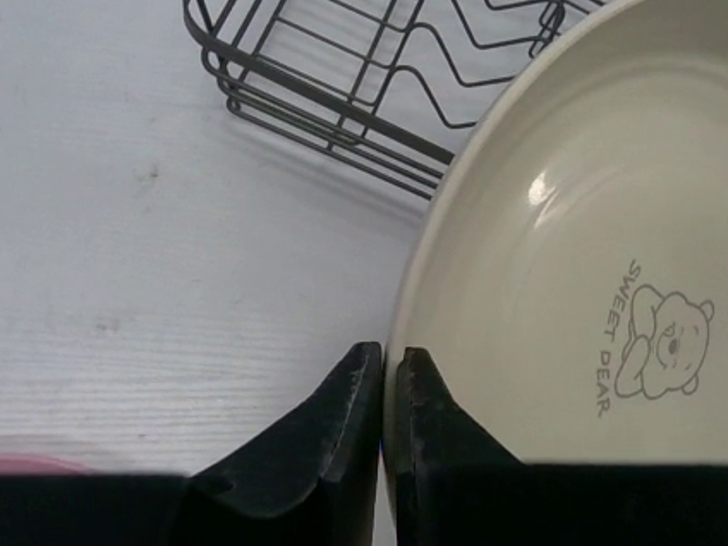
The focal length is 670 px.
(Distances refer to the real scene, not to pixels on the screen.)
[INFO] the spot at pixel (629, 242)–the spot at pixel (280, 445) distance: 0.12m
[INFO] the spot at pixel (266, 241)–the spot at pixel (35, 163) distance: 0.13m
[INFO] the spot at pixel (352, 289)–the spot at pixel (248, 18) distance: 0.17m
[INFO] range to the spot at pixel (266, 241): 0.39m
[INFO] larger camera distance the spot at pixel (280, 445) or the spot at pixel (352, 289): The spot at pixel (352, 289)
[INFO] farther object (the spot at pixel (715, 98) | the spot at pixel (248, 18)): The spot at pixel (248, 18)
[INFO] which nearer the spot at pixel (629, 242) or the spot at pixel (35, 163): The spot at pixel (629, 242)
